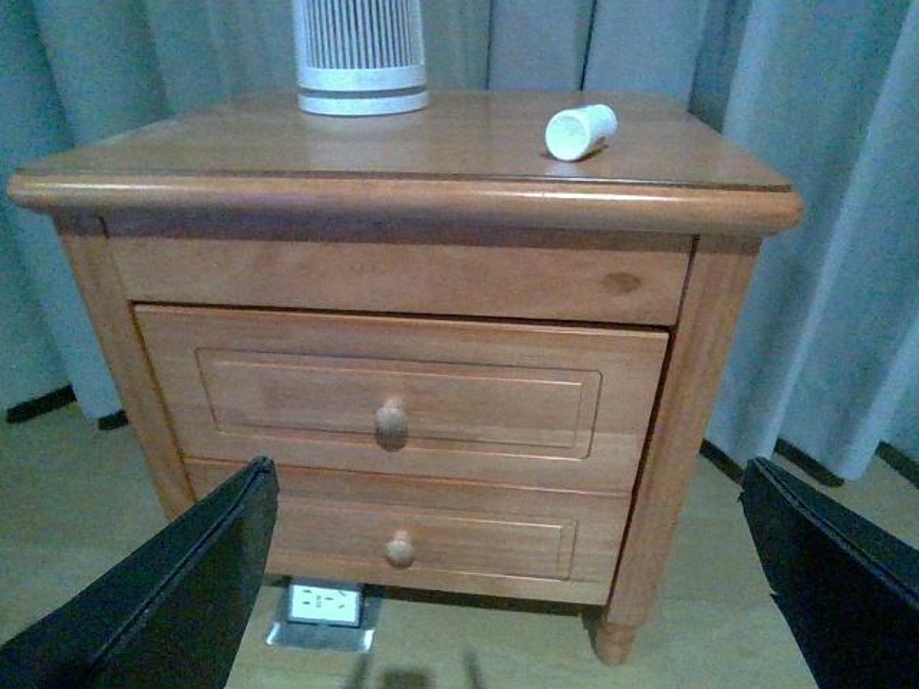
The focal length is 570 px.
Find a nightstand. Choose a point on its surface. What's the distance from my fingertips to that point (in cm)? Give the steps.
Where the fingertips would meet: pixel (504, 479), depth ~ 10.0 cm
Nightstand: pixel (432, 274), depth ~ 36.4 cm
Forward = object depth - fingertip depth = 36.4 - 10.0 = 26.4 cm
Right of the fingertips ~ -2.5 cm
Down from the fingertips ~ -7.1 cm
Total distance = sqrt(forward**2 + right**2 + down**2) = sqrt(26.4**2 + (-2.5)**2 + (-7.1)**2) = 27.5 cm
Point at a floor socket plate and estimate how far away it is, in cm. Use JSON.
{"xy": [323, 605], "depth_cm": 61.5}
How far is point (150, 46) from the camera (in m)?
0.704
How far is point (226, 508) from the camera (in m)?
0.083
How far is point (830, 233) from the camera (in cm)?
61.8
